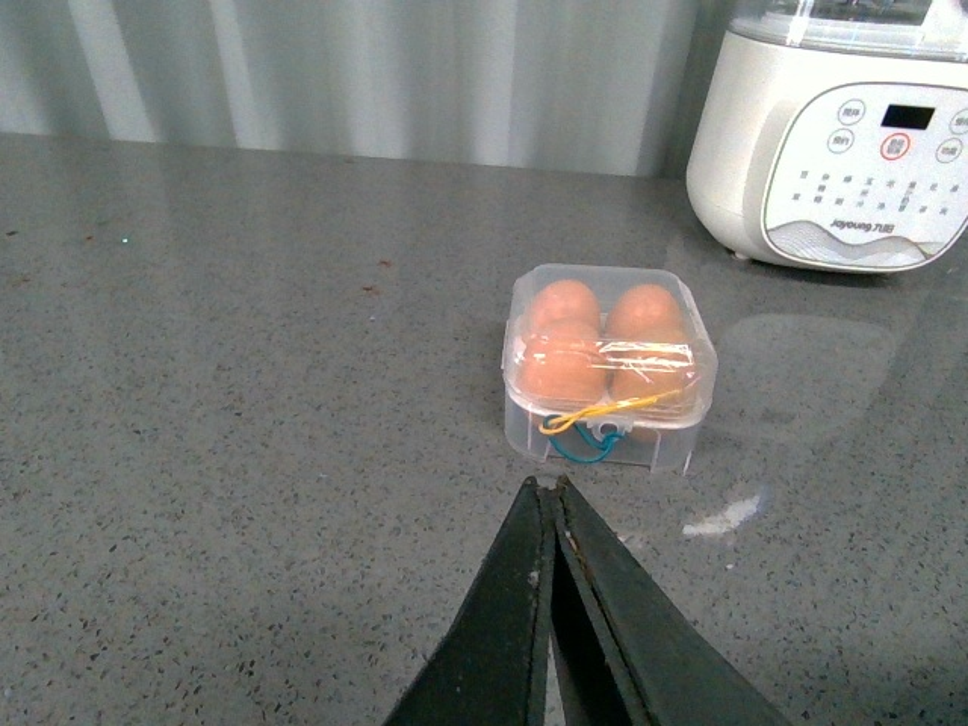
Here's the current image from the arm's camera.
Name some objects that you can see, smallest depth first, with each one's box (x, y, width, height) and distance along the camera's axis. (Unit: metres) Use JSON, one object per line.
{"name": "brown egg", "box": [605, 328, 91, 79], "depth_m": 0.274}
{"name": "brown egg", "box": [516, 321, 92, 87], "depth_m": 0.278}
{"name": "blue rubber band", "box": [543, 414, 82, 50], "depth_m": 0.280}
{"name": "clear plastic egg container", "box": [502, 265, 215, 207], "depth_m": 0.280}
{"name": "yellow rubber band", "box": [538, 389, 146, 47], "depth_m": 0.282}
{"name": "brown egg", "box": [605, 284, 77, 56], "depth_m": 0.312}
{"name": "brown egg", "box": [528, 280, 72, 57], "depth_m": 0.316}
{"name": "white kitchen appliance", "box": [687, 0, 281, 272], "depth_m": 0.420}

